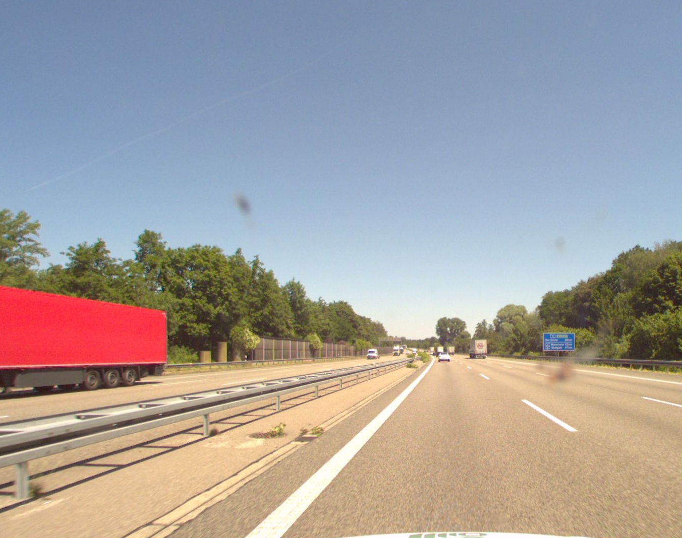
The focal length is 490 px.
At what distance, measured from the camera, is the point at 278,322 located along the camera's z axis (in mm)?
78234

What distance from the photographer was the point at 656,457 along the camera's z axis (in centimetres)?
568

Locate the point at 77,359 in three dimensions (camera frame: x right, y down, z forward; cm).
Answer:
(-1089, 401, 2325)

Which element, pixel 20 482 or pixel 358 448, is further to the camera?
pixel 358 448

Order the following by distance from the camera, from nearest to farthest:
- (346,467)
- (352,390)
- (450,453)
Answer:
(346,467) → (450,453) → (352,390)

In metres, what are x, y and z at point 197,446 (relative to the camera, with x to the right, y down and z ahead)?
(-2.32, 2.94, 8.46)

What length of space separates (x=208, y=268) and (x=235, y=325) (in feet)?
24.4

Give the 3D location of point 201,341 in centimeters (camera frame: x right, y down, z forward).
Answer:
(-1551, 860, 6067)

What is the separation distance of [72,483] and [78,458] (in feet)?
5.18

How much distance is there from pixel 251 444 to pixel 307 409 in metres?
5.04

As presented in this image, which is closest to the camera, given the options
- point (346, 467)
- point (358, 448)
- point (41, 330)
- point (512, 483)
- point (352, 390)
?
point (512, 483)

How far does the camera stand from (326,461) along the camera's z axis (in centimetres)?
673

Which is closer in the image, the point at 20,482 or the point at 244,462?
the point at 20,482

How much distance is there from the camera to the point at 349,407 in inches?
544

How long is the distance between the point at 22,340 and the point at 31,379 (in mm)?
2081

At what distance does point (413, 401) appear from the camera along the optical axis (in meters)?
14.6

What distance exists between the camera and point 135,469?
22.4 ft

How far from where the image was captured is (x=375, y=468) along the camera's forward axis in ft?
20.2

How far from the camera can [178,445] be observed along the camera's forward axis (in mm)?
8537

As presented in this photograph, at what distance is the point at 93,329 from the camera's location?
80.3 feet

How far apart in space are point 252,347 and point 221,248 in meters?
12.5

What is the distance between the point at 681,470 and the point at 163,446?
7775 millimetres

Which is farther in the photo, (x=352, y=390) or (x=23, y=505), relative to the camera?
(x=352, y=390)
